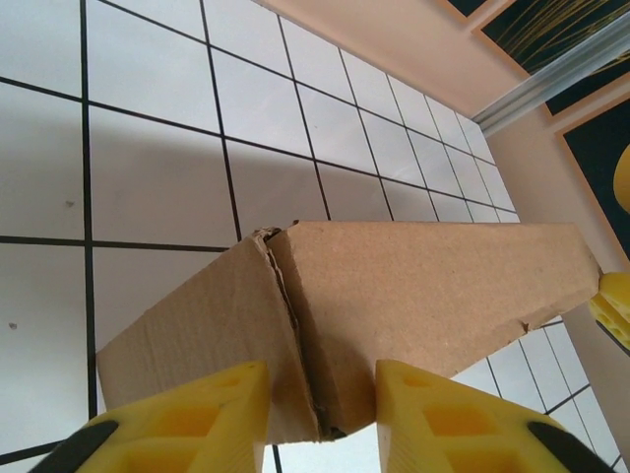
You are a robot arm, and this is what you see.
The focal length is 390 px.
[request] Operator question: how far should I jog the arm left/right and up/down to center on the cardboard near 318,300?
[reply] 0.0 centimeters to the left, 1.8 centimeters up.
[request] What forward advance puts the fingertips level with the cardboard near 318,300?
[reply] Around 0.8 centimeters.
